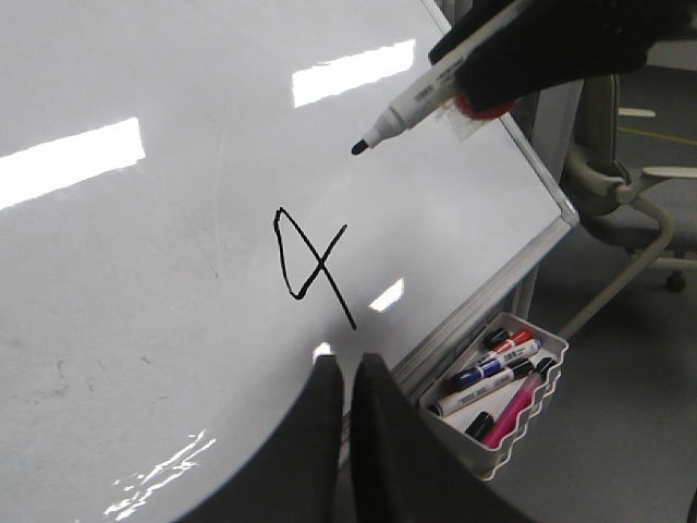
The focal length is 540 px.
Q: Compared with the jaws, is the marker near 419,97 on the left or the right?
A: right
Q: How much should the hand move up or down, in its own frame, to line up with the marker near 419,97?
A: up 49 mm
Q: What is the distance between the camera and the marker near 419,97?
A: approx. 225 mm
